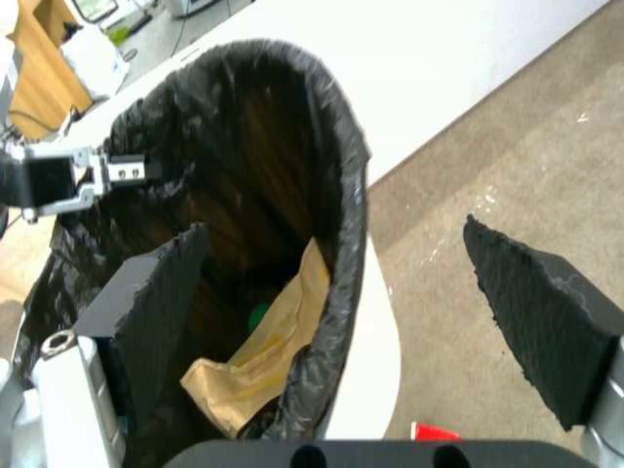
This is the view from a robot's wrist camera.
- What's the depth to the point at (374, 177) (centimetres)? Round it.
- 79 centimetres.
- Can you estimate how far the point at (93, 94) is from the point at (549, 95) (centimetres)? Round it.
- 233 centimetres.
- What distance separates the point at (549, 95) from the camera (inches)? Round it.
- 32 inches.
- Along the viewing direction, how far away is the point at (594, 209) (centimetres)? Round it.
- 62 centimetres.
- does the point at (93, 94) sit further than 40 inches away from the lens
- Yes.
